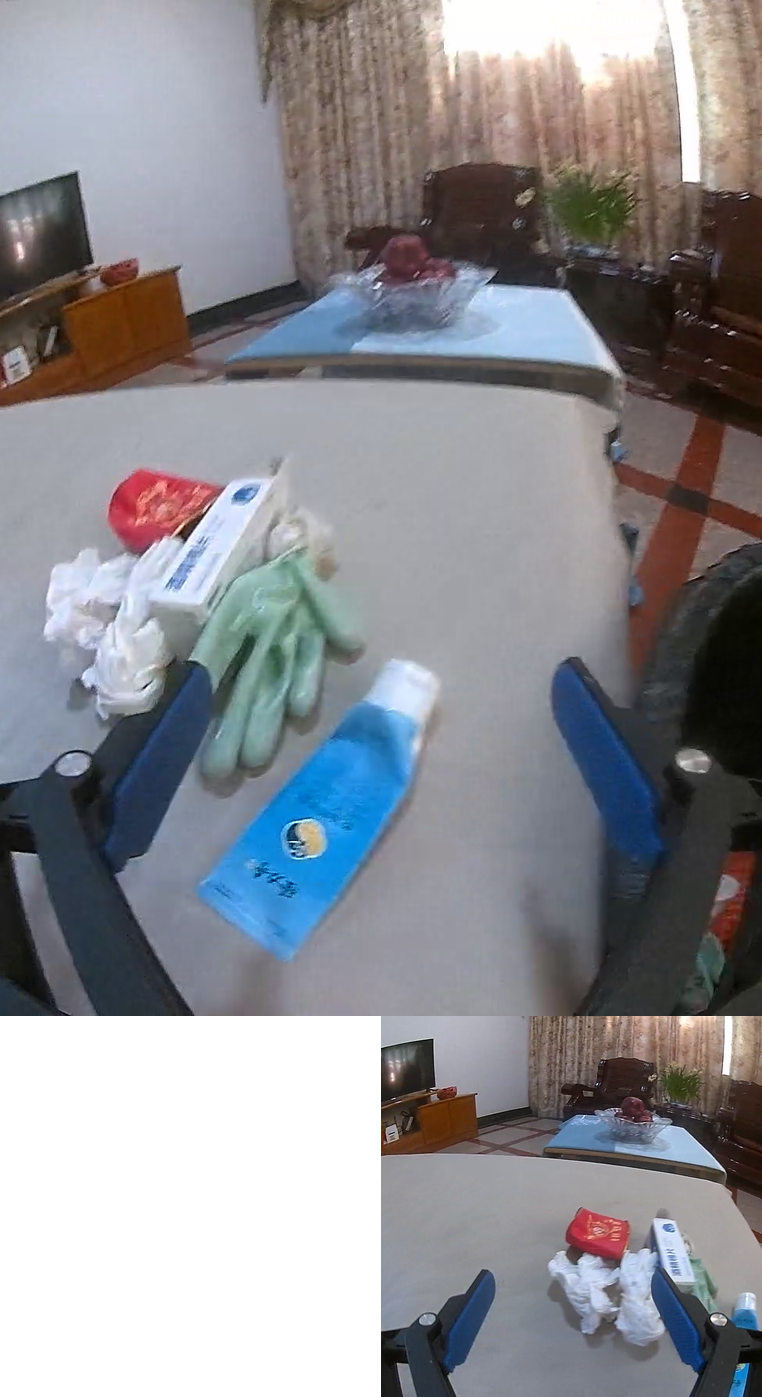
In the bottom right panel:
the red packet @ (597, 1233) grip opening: 8 centimeters
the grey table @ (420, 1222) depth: 36 centimeters
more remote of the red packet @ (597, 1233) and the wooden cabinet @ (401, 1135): The wooden cabinet
